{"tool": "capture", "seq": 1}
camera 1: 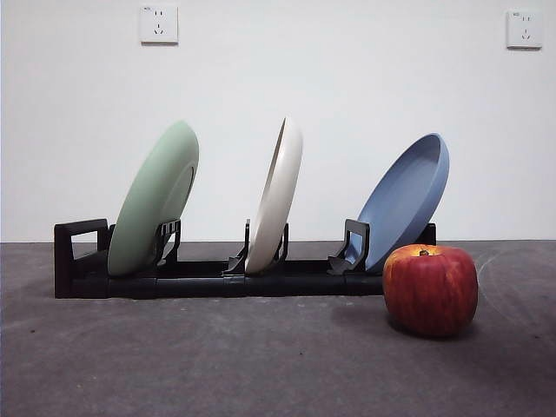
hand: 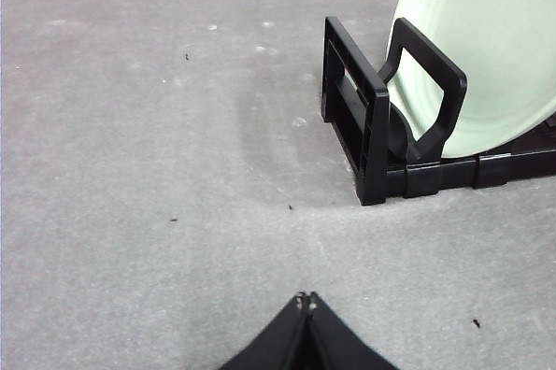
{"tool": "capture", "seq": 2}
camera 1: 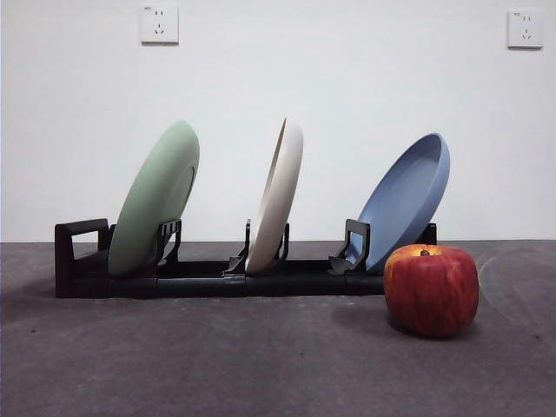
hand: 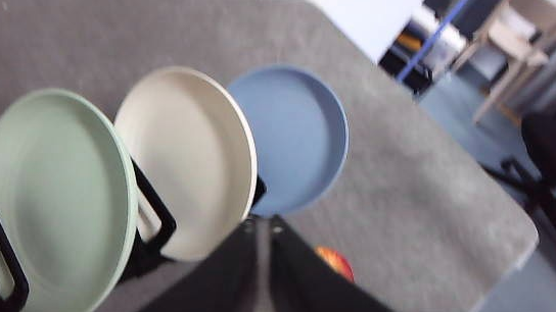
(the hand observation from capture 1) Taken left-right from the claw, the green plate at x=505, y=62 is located 12.3 cm to the right.
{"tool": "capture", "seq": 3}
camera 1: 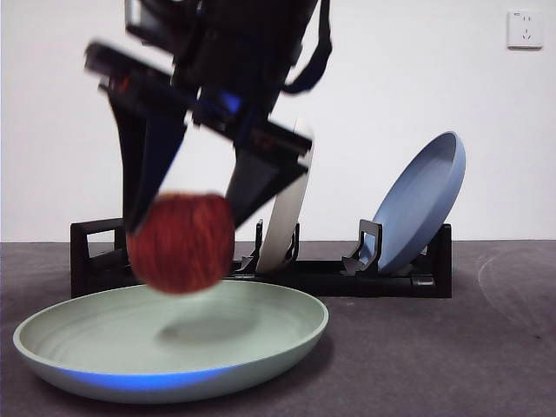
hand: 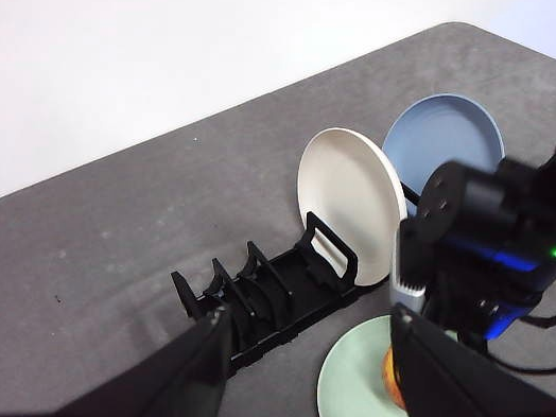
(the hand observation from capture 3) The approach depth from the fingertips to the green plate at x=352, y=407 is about 31.6 cm.
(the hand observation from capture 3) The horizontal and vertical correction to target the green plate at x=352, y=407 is 4.2 cm to the right and 30.0 cm down.
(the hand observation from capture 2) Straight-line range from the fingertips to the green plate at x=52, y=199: 35.2 cm.
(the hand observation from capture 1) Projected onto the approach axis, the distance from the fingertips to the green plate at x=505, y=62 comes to 18.0 cm.
